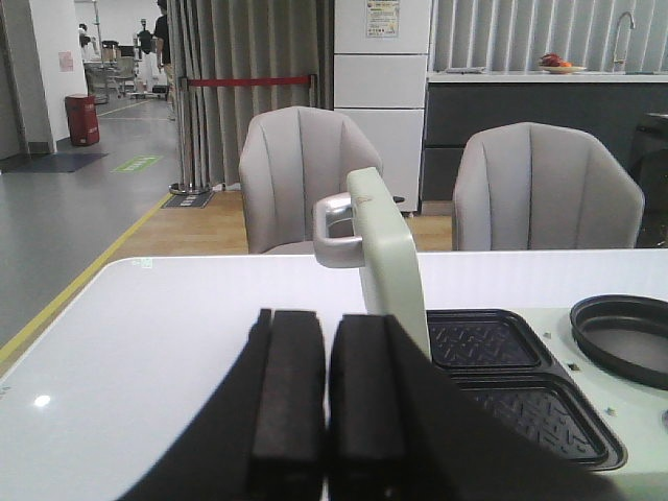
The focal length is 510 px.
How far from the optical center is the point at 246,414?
0.257ft

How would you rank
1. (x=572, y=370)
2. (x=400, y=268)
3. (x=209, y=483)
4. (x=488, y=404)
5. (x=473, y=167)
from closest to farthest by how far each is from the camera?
(x=209, y=483)
(x=400, y=268)
(x=488, y=404)
(x=572, y=370)
(x=473, y=167)

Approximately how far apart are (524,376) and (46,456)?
0.461m

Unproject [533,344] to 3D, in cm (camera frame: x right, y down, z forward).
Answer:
(21.4, 12.7, 55.4)

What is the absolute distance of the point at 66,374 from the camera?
606 mm

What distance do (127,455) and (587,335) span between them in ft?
1.610

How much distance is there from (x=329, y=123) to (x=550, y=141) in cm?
72.6

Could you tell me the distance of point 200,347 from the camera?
0.657m

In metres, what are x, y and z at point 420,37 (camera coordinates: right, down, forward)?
(0.517, -1.153, 3.120)

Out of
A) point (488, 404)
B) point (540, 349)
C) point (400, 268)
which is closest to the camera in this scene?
point (400, 268)

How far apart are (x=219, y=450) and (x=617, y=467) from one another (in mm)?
425

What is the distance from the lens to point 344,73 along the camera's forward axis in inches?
127.08

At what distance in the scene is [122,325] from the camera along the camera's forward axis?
27.85 inches

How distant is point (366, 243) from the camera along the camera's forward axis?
354mm

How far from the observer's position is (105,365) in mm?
619

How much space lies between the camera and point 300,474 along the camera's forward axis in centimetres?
7.4

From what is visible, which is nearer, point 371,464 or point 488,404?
point 371,464

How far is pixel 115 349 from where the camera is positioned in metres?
0.653

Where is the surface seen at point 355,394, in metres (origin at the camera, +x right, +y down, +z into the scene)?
(0.004, 0.029, 0.089)

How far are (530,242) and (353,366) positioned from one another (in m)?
1.447

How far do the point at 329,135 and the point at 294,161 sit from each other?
15.0 centimetres

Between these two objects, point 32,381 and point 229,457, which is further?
point 32,381

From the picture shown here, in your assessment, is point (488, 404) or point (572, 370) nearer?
point (488, 404)
